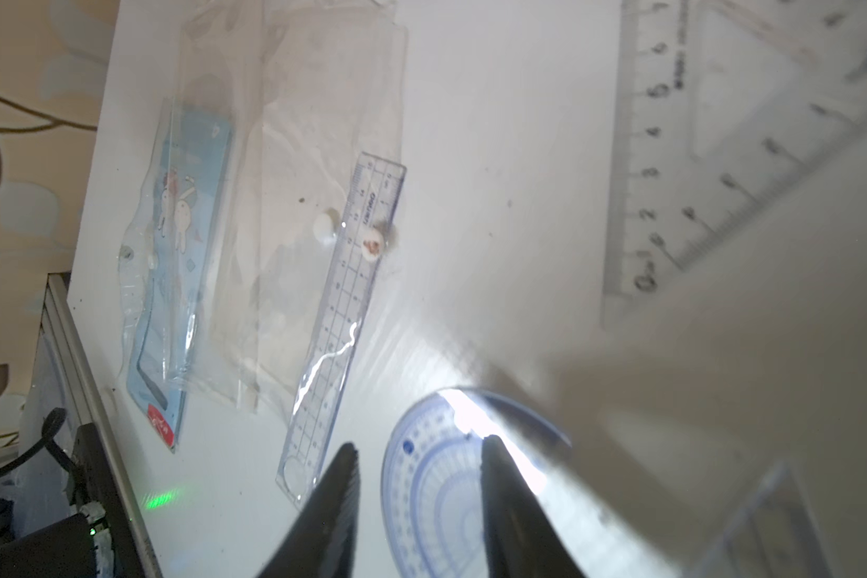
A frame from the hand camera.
| the ruler at column 378, row 178 size along longest axis | 159 millimetres. |
| the ruler at column 378, row 178 z-depth | 145 millimetres. |
